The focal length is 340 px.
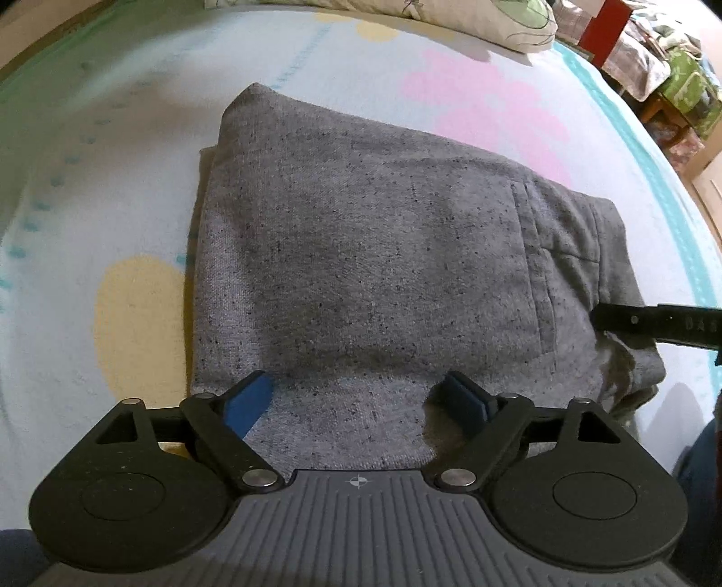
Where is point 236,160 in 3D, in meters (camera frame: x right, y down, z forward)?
(-0.064, -0.075, 0.161)

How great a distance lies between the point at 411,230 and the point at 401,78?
0.772 feet

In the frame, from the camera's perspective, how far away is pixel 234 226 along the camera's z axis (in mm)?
150

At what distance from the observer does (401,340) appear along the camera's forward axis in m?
0.14

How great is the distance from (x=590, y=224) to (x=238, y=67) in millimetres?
335

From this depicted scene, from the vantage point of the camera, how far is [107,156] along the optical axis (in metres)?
0.18

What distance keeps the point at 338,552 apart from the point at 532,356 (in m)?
0.14

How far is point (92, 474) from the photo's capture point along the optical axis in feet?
0.16

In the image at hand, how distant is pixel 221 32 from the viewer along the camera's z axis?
0.31 meters

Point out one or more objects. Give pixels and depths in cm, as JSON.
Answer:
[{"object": "pale blue bedsheet", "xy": [135, 149], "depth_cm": 18.9}, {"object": "grey speckled knit pants", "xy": [361, 252], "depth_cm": 14.6}]

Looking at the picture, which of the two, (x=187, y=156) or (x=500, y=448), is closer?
(x=500, y=448)

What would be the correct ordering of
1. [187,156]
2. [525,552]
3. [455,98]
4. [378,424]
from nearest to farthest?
[525,552]
[378,424]
[187,156]
[455,98]

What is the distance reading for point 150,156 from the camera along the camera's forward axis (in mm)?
187

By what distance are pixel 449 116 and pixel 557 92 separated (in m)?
0.32

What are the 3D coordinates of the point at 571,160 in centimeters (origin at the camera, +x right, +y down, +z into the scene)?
(22.7, -14.8, 28.1)

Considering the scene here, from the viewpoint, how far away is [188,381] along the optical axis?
5.25 inches

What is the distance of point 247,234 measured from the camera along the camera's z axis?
0.15 metres

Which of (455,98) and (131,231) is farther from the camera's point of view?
(455,98)
